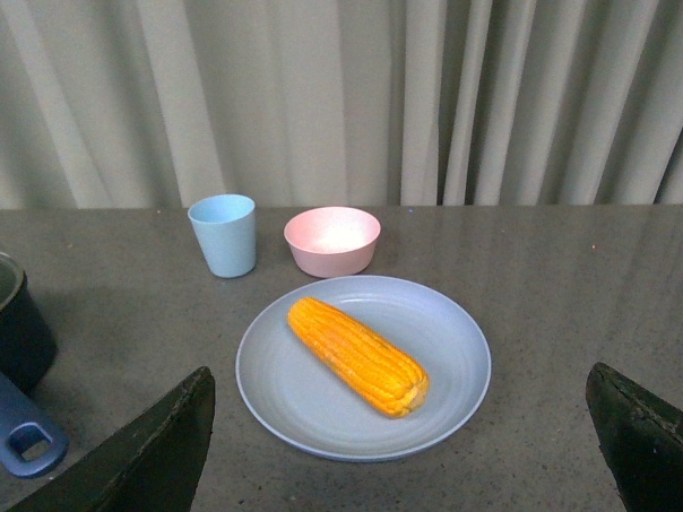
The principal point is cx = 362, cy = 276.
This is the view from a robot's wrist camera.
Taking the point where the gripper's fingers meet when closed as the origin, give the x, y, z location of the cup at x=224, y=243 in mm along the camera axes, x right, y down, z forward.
[-165, -60, 412]
